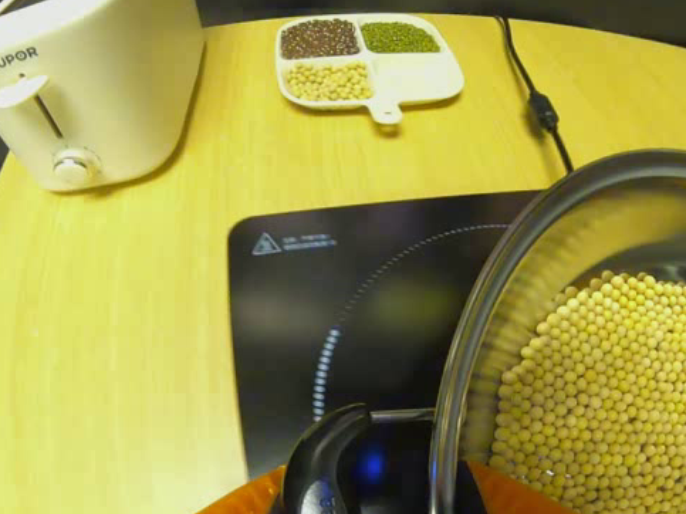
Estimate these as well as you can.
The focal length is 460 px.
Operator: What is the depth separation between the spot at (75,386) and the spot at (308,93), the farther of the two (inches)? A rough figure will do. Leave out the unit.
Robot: 4
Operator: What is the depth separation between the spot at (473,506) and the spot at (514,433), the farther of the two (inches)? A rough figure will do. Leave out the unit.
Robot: 2
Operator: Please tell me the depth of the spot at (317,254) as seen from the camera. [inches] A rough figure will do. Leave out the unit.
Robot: 9
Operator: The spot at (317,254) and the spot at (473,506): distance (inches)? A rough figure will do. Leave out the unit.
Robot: 6
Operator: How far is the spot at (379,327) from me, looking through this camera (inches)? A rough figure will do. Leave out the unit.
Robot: 8
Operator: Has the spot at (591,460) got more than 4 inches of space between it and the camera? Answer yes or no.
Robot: yes
